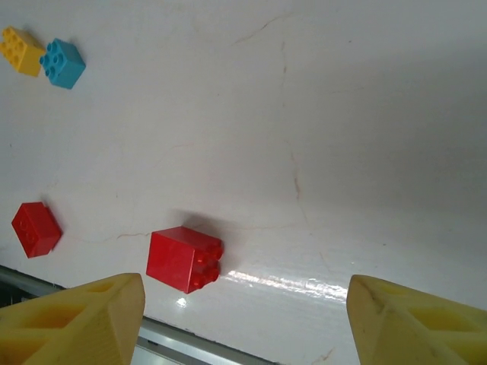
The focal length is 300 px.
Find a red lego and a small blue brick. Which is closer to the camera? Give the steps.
Red lego: pixel (185, 255), depth ~ 19.3 cm
Small blue brick: pixel (63, 64), depth ~ 27.3 cm
Compare the depths: 19.3 < 27.3
Closer: red lego
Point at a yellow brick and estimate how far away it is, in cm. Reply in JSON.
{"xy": [23, 51], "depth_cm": 30.5}
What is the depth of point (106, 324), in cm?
7.1
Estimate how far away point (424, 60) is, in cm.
15.5
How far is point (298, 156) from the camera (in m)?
0.19
